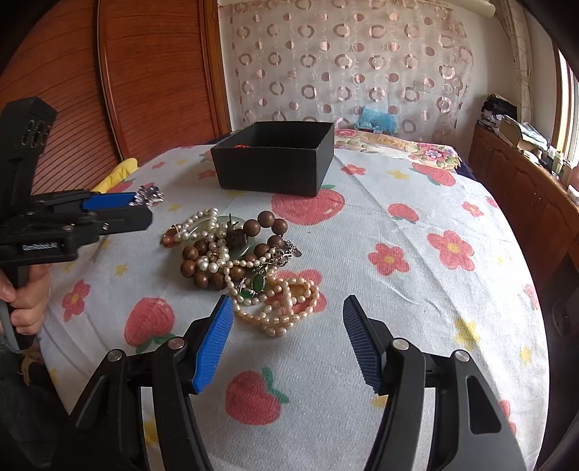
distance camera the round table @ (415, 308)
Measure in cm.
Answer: 13.4 cm from the camera.
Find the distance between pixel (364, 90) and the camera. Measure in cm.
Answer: About 154.4 cm.
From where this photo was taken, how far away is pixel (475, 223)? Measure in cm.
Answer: 19.3 cm or so.
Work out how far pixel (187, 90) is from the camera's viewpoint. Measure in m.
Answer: Depth: 0.924 m.
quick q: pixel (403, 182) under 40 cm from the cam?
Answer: yes
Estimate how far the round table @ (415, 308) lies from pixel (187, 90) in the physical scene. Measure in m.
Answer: Straight line: 1.360 m.
